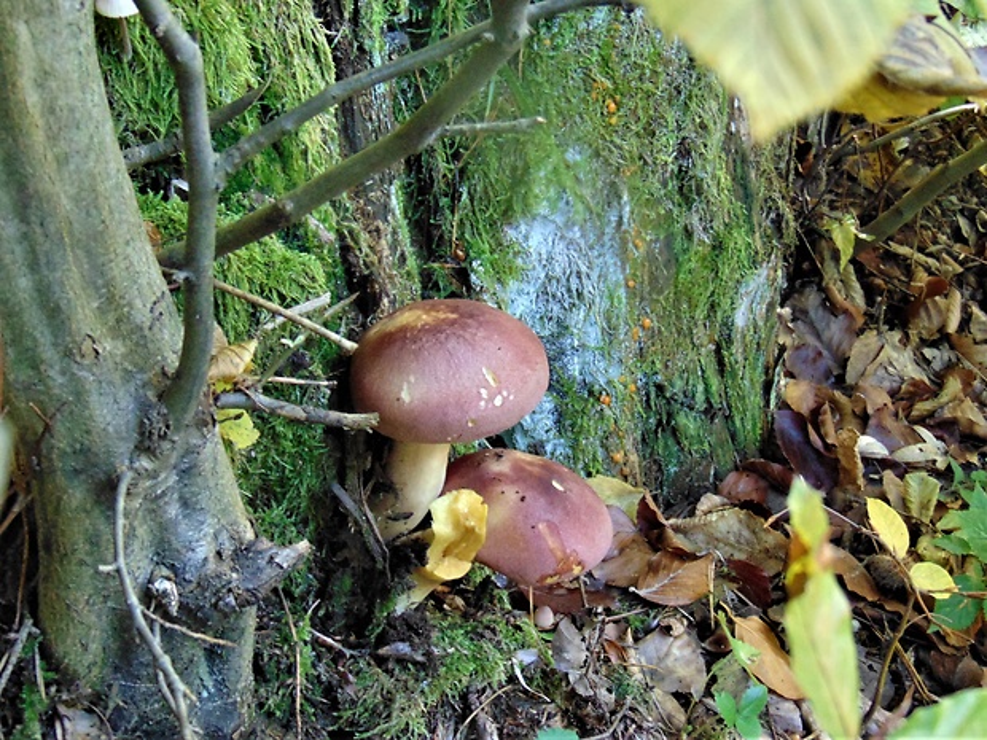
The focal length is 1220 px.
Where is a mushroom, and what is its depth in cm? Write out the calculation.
Position in the image: (440, 392)
Edges: (373, 510), (491, 309)
Size in the image = √((491 − 373)² + (510 − 309)²) = 233 px
True size ≈ 11.1 cm
Depth = focal length × true size / size in the image = 1220 × 11.1 / 233 = 58.1 cm
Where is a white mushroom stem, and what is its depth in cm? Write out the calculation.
Position in the image: (409, 486)
Edges: (384, 540), (430, 444)
Size in the image = √((430 − 384)² + (540 − 444)²) = 106 px
True size ≈ 5.5 cm
Depth = focal length × true size / size in the image = 1220 × 5.5 / 106 = 63.3 cm
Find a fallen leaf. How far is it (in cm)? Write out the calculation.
Position in the image: (731, 538)
Edges: (669, 525), (785, 548)
Size in the image = √((785 − 669)² + (548 − 525)²) = 118 px
True size ≈ 7.6 cm
Depth = focal length × true size / size in the image = 1220 × 7.6 / 118 = 78.6 cm
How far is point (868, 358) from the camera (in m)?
1.02
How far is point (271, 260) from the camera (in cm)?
58.8
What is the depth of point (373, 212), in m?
0.66
